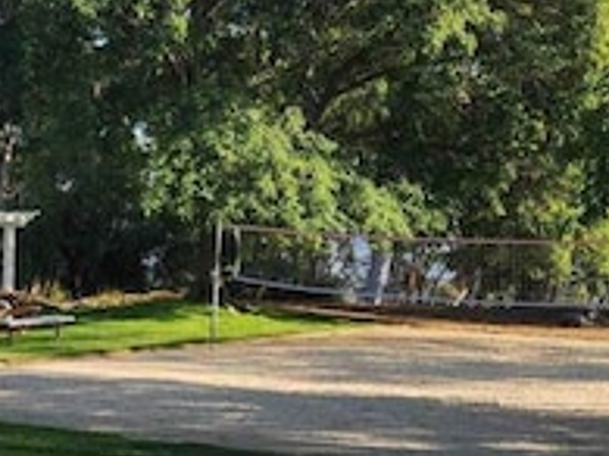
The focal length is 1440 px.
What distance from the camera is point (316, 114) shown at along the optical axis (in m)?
26.9

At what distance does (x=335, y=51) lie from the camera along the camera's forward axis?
2641 cm

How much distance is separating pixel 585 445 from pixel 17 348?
935cm

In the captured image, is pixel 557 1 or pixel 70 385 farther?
pixel 557 1

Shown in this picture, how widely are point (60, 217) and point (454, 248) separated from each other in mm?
10717

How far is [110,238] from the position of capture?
109 feet

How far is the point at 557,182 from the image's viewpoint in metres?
26.4

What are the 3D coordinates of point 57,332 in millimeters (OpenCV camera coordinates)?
(-3420, 1447, 19809)

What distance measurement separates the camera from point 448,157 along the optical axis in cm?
2688

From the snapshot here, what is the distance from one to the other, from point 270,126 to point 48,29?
4.02 metres

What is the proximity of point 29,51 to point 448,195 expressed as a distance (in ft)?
26.2

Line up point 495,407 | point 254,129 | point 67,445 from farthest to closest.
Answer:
point 254,129 > point 495,407 > point 67,445

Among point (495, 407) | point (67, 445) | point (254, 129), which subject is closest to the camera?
point (67, 445)

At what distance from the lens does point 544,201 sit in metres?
26.6

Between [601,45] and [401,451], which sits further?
[601,45]

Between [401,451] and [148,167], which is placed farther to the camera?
[148,167]

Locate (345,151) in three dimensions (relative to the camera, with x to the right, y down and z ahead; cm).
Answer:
(73, -139, 2623)

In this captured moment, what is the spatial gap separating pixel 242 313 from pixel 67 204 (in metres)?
10.6

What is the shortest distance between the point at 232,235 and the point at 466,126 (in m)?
5.08

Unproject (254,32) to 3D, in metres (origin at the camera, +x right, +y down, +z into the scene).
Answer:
(-0.89, -3.45, 25.38)

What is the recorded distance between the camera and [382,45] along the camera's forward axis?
2542cm

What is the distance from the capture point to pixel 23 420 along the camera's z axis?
9990 millimetres
